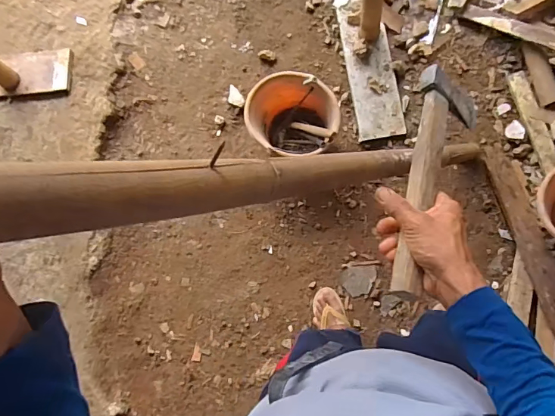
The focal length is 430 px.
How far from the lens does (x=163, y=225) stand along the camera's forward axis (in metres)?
1.45

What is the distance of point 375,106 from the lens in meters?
1.40

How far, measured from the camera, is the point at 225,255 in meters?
1.41

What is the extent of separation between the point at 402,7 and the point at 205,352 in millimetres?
1340

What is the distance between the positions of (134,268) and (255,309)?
41.9 cm

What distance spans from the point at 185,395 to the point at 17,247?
72.0 cm

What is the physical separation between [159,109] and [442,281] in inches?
51.56

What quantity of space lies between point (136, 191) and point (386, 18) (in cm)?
140.5

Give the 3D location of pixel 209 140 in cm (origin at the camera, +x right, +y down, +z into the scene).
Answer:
(-23.2, -23.3, 148.2)

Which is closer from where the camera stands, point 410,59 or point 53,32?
point 410,59

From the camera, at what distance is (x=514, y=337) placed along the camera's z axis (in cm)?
37.1

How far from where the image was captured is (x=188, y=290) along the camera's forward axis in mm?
1404

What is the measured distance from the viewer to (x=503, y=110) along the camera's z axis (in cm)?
136.1

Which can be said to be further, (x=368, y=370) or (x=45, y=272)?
(x=45, y=272)

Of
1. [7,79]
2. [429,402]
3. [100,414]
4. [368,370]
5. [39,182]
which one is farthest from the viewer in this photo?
[7,79]

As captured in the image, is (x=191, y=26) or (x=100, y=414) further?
(x=191, y=26)

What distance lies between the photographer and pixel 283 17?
4.970ft

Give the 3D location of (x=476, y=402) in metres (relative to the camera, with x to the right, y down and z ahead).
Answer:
(0.190, 0.186, 0.398)

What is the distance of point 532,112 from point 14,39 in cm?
181.4

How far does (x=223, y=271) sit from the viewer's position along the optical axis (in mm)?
1406

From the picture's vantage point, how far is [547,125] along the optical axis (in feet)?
4.30

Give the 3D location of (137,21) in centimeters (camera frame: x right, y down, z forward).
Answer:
(-50.1, -67.0, 156.4)

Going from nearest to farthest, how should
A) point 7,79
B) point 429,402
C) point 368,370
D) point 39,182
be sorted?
point 39,182 → point 429,402 → point 368,370 → point 7,79
